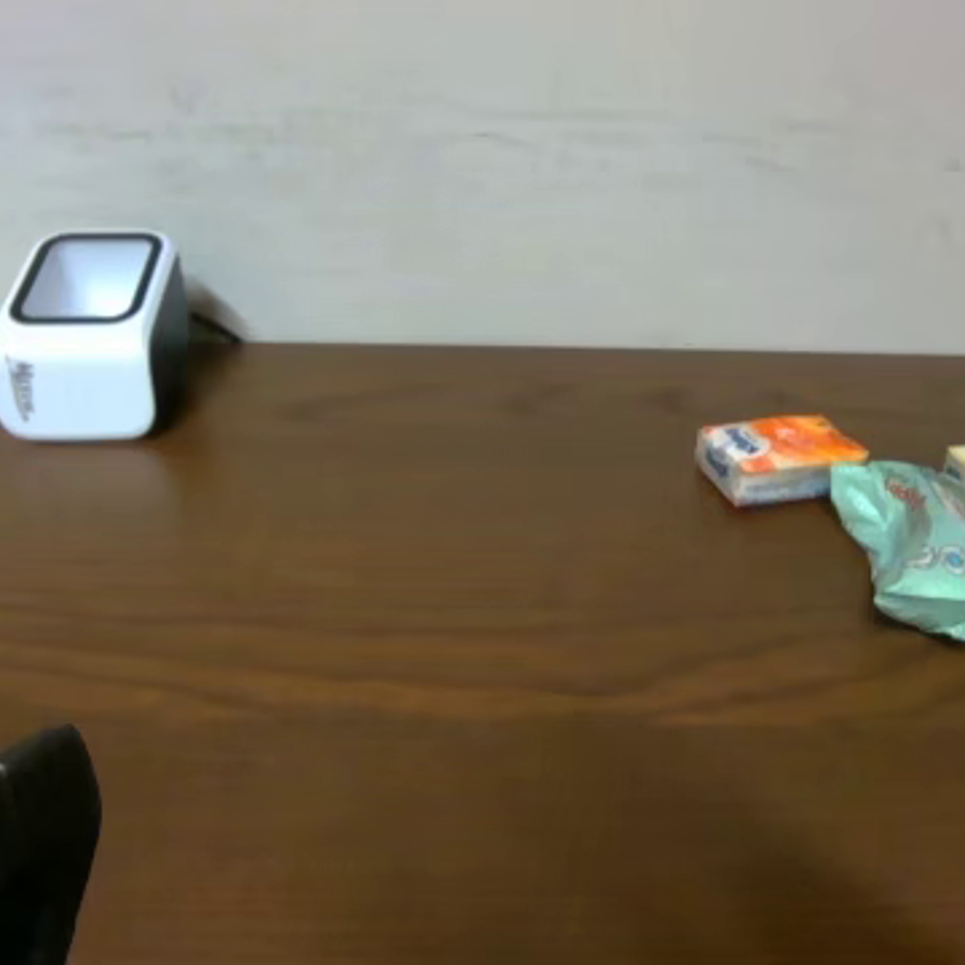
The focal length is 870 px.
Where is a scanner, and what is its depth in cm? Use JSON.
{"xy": [84, 339], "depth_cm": 44.9}
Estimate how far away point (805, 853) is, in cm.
27.5
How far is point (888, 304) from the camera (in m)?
0.600
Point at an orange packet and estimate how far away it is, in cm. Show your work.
Location: (784, 459)
Opposite edges: (702, 469), (864, 449)
Size in the image = sqrt((864 - 702)^2 + (469 - 449)^2) = 163 px
Actual size ≈ 8.4 cm
Distance from the camera = focal length * actual size / size in the image = 870 * 8.4 / 163 = 44.8 cm
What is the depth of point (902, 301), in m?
0.599
